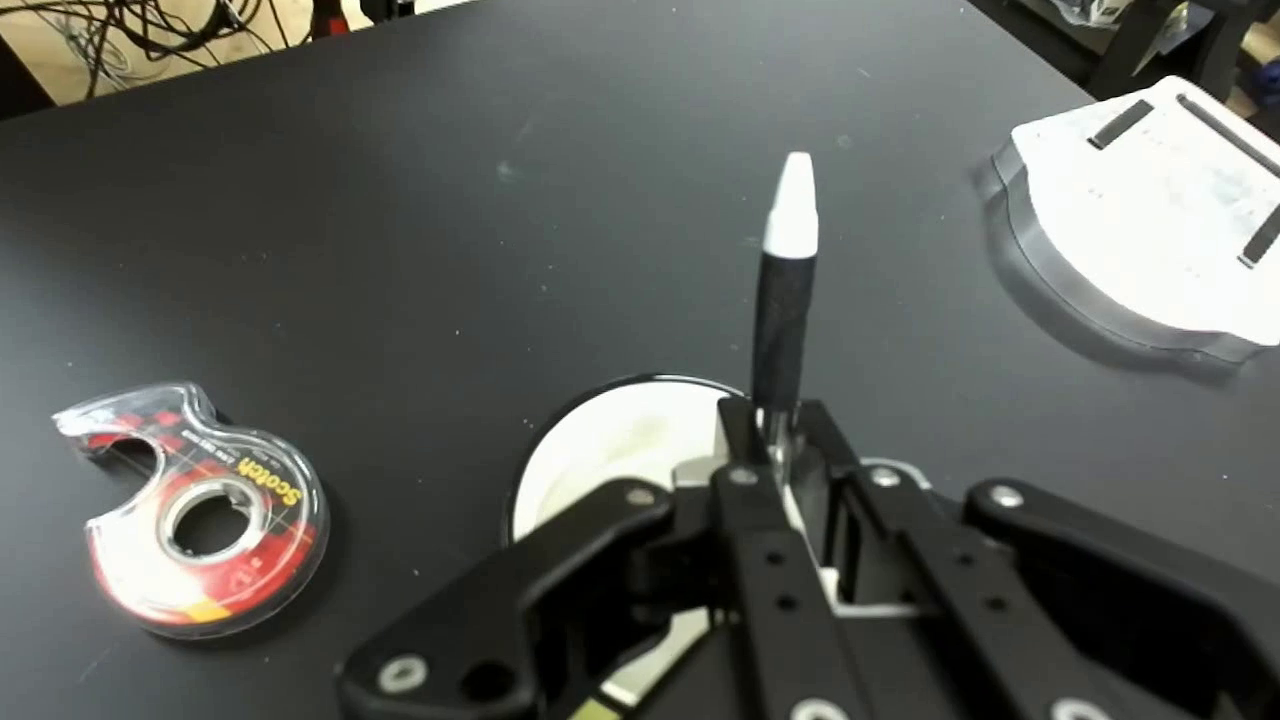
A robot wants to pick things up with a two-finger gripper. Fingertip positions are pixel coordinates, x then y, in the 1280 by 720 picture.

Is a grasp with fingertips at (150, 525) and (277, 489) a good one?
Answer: No

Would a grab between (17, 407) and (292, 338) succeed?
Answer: No

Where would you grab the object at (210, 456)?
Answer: [[57, 562], [343, 453]]

